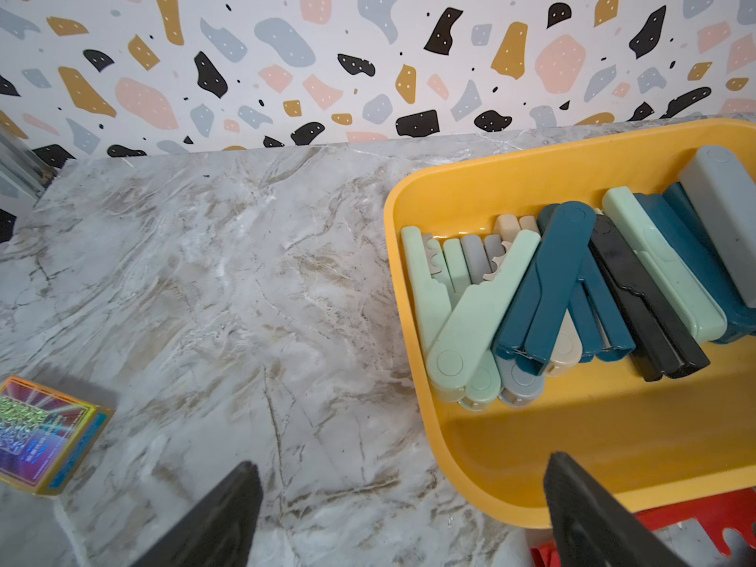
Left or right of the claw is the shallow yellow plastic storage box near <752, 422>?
right
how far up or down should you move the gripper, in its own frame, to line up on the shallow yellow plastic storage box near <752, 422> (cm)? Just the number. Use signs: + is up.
-8.9
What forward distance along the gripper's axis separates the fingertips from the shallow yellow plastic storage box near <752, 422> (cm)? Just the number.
10.0
